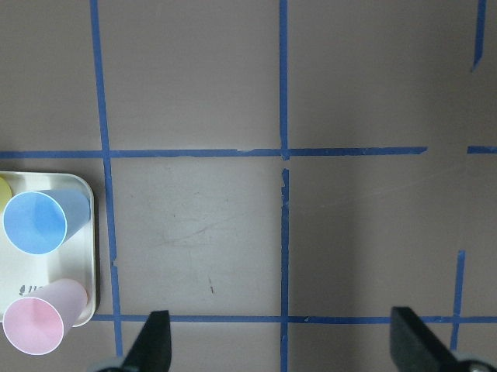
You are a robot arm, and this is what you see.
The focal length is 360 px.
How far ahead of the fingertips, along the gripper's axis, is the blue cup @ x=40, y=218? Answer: about 0.309 m
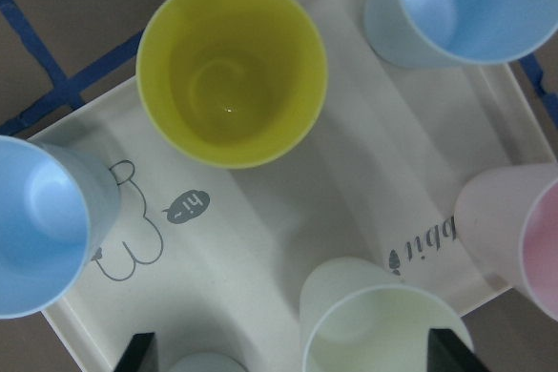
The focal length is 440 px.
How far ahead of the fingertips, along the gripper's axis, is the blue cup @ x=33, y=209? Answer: about 0.099 m
